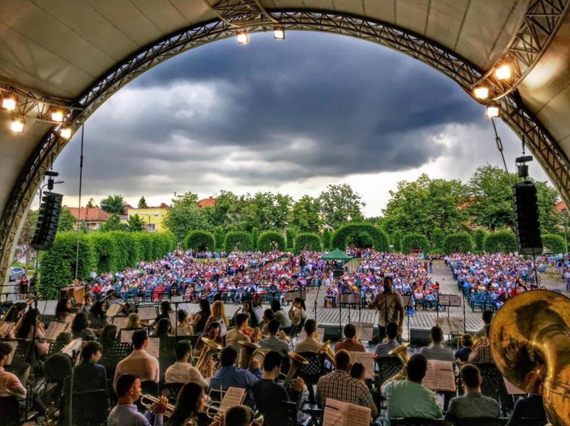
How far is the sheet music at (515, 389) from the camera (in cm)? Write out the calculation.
Edge pixels: (503, 378), (526, 393)
Physical span: about 28.2 cm
Apparent span = sqrt((526 - 503)^2 + (393 - 378)^2) = 27 px
Focal length: about 360 px
Distance from the camera = focal length * physical span / apparent span = 360 * 28.2 / 27 = 376.0 cm
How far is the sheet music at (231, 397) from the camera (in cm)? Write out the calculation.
Edge pixels: (221, 400), (243, 400)
Physical span: about 18.9 cm
Apparent span = 243 - 221 = 22 px
Distance from the camera = focal length * physical span / apparent span = 360 * 18.9 / 22 = 309.3 cm
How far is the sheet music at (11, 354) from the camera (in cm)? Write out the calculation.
Edge pixels: (7, 341), (9, 364)
Physical span: about 32.2 cm
Apparent span = sqrt((9 - 7)^2 + (364 - 341)^2) = 23 px
Distance from the camera = focal length * physical span / apparent span = 360 * 32.2 / 23 = 504.0 cm
